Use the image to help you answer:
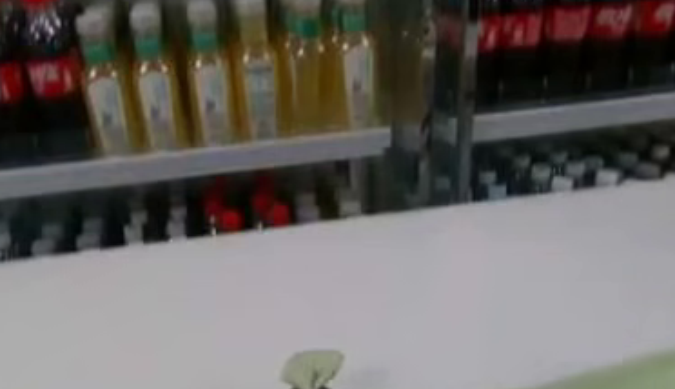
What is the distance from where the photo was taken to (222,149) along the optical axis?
2.824ft

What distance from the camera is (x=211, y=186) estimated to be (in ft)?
3.41

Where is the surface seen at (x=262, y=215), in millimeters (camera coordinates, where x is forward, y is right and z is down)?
(955, -123, 34)

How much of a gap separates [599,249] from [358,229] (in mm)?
153

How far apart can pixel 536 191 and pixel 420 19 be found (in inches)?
16.48

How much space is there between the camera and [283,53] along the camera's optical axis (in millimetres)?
877

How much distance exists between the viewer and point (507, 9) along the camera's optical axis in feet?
3.06

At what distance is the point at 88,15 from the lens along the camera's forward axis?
79.9 cm

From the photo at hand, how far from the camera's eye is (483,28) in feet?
3.02

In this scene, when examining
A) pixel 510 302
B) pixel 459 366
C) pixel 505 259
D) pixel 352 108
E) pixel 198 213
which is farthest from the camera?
pixel 198 213

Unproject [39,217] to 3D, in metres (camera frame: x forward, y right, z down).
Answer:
(1.016, -0.532, 0.038)

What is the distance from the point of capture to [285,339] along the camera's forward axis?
0.30 m

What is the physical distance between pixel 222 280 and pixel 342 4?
60.9 centimetres

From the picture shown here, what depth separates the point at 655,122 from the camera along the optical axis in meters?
1.29

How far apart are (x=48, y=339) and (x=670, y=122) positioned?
1.30 m

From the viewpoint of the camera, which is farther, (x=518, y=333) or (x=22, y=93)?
(x=22, y=93)

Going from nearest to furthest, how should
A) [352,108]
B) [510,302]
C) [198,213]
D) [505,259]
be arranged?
[510,302], [505,259], [352,108], [198,213]

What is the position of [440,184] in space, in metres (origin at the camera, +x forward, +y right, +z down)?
(0.851, 0.138, -0.012)

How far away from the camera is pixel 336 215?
1.04 m

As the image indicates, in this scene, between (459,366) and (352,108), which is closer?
(459,366)

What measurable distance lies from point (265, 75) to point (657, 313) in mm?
645

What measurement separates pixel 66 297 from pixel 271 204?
2.035ft
